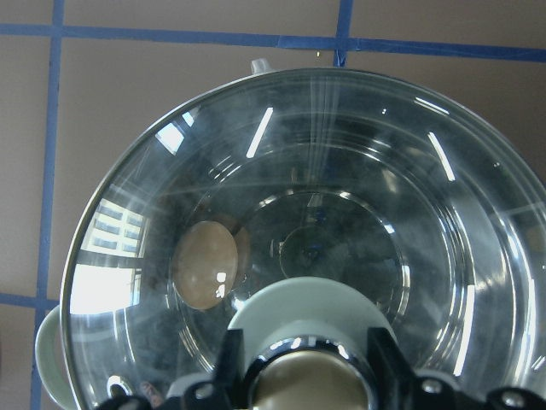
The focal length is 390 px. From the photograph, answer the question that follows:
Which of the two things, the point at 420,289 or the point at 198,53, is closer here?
the point at 420,289

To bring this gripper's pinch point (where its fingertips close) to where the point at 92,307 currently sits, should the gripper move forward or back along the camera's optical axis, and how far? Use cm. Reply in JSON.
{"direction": "forward", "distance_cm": 4.0}

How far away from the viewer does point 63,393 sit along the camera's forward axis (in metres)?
0.22

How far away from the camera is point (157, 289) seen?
0.756ft

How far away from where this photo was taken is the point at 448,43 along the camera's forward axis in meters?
0.30

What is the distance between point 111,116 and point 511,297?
0.32 metres

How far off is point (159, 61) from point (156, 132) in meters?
0.17

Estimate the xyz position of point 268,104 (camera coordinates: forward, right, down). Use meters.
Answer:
(0.203, -0.005, -0.050)

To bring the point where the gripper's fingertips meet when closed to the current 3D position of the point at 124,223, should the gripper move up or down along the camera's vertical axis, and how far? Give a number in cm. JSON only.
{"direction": "up", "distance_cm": 4.9}

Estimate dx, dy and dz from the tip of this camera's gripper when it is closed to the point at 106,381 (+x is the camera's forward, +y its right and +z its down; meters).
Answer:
(0.040, -0.098, 0.031)

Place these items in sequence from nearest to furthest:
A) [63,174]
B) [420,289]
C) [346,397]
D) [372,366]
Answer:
[346,397]
[372,366]
[420,289]
[63,174]

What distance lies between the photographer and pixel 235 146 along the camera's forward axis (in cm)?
22.4

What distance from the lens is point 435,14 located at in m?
0.30

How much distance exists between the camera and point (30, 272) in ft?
1.14

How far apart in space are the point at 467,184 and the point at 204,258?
159 millimetres

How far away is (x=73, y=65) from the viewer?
1.101ft

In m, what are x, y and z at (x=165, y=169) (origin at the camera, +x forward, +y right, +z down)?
(0.205, -0.058, -0.017)

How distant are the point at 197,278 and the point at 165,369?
55 millimetres

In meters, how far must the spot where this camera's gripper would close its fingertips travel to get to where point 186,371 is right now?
0.11

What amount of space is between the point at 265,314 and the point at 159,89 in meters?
0.25

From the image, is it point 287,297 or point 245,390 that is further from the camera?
point 287,297

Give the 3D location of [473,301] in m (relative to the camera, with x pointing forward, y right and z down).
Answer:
(0.223, 0.110, 0.056)

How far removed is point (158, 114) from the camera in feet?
1.08

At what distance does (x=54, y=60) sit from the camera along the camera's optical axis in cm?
33.7

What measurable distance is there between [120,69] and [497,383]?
1.136ft

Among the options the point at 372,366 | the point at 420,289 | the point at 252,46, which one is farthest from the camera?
the point at 252,46

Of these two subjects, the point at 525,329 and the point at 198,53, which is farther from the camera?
the point at 198,53
